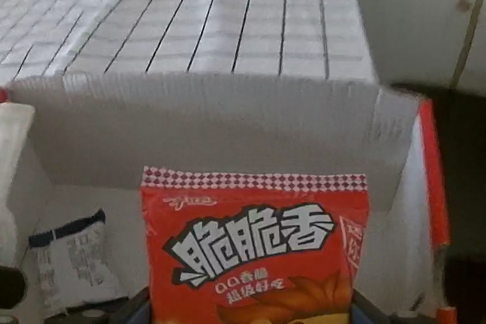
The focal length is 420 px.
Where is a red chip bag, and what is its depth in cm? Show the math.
Position in the image: (252, 260)
Edge pixels: (149, 287), (351, 290)
Size in the image = √((351 − 149)² + (290 − 287)²) = 202 px
Physical size ≈ 6.4 cm
Depth = focal length × physical size / size in the image = 420 × 6.4 / 202 = 13.3 cm
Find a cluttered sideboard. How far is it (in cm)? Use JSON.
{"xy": [476, 15], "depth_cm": 68.5}
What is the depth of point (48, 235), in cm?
27.9
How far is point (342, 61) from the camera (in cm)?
40.3
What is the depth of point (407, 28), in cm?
73.8
